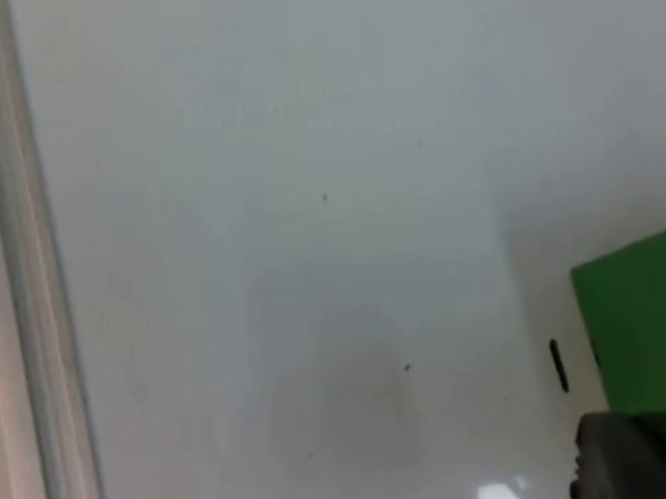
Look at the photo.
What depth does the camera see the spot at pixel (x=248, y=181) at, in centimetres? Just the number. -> 19.6
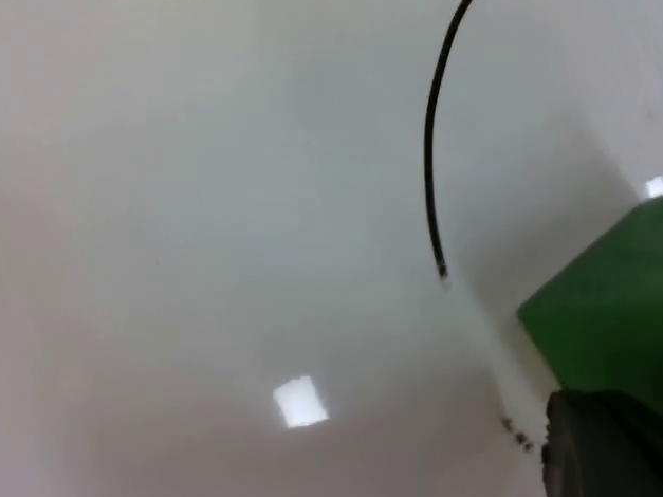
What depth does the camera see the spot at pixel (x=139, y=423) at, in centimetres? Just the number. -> 12.1
